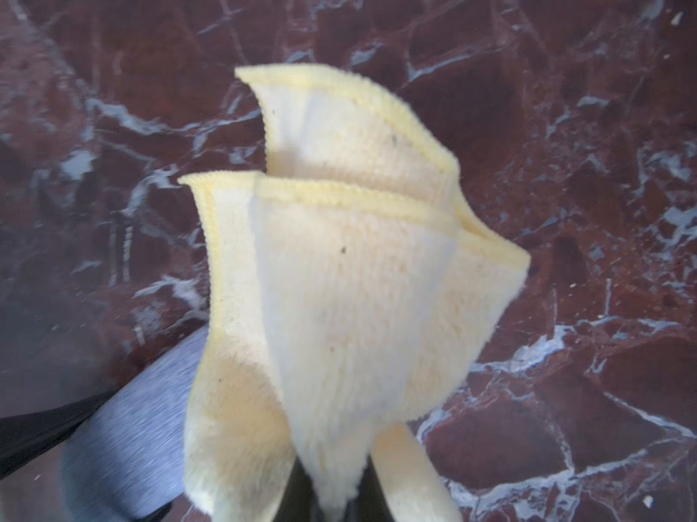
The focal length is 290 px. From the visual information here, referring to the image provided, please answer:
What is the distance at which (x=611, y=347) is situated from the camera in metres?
0.18

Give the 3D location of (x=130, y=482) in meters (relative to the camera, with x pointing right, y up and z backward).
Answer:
(-0.113, -0.107, -0.144)

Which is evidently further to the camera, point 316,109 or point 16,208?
point 16,208

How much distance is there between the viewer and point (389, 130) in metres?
0.07

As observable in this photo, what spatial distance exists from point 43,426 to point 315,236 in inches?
7.24

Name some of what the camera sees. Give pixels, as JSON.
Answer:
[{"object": "folded pale yellow cloth", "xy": [342, 294]}]

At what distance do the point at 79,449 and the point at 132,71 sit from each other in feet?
0.65

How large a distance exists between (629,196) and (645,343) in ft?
0.26

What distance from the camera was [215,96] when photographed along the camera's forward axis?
160mm

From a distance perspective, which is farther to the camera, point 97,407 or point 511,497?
point 511,497

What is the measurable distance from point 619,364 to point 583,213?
8.6 cm

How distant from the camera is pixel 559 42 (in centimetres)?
15.7

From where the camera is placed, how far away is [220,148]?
16.4 centimetres

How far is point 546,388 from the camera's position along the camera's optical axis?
18.2cm

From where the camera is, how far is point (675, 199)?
167 mm

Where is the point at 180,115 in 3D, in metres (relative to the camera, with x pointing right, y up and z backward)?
(-0.096, 0.078, -0.162)

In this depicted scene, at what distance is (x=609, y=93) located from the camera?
0.525 feet
